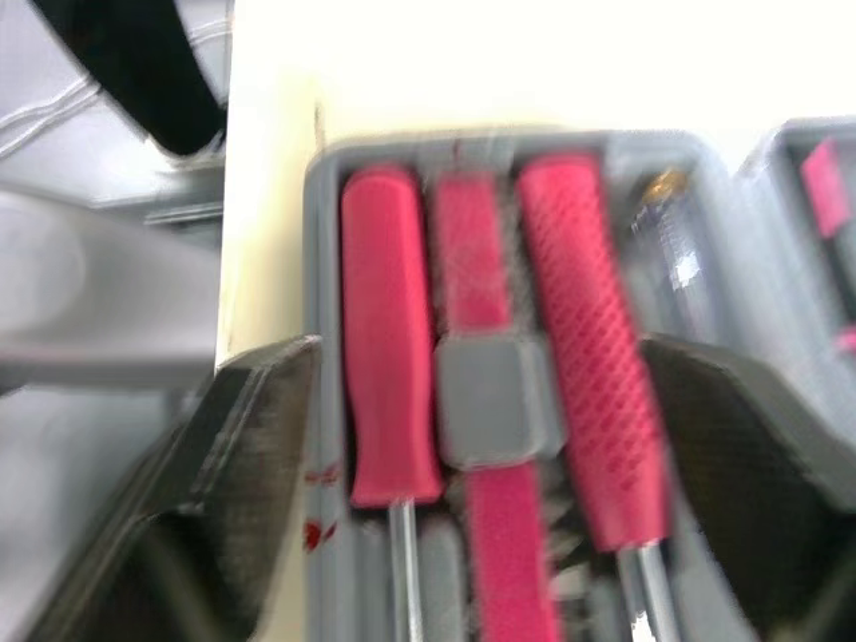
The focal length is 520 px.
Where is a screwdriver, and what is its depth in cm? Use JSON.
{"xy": [384, 274], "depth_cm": 13.3}
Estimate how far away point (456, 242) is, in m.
0.140
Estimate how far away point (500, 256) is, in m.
0.141
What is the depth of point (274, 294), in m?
0.161
